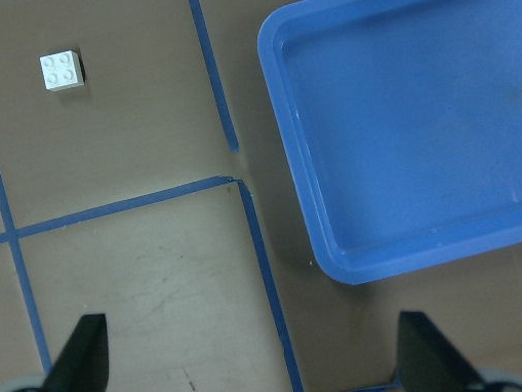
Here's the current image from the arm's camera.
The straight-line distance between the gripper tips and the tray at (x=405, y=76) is 15 inches.
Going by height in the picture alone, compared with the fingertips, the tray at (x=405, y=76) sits higher.
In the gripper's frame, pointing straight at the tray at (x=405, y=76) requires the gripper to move up.
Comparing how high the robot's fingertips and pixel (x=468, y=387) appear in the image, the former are higher.
